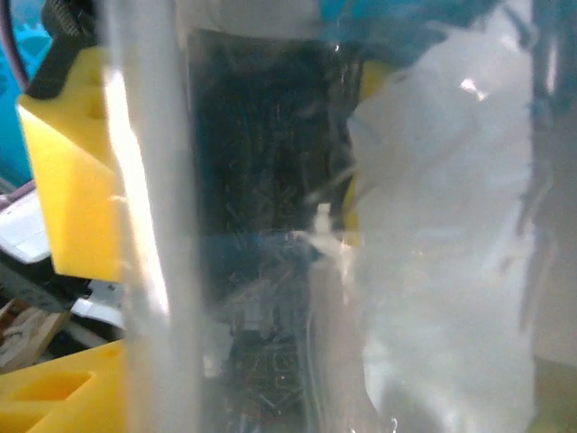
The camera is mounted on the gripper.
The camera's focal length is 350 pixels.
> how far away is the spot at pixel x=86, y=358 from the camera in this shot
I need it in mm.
75 millimeters.
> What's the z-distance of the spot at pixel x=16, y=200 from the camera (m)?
0.334 meters.
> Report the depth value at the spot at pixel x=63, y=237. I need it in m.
0.063 meters.
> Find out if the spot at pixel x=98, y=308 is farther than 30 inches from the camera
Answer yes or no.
No.
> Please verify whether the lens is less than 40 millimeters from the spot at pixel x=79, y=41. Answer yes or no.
No.
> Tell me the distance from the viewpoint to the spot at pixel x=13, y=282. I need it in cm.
36.4 centimeters.
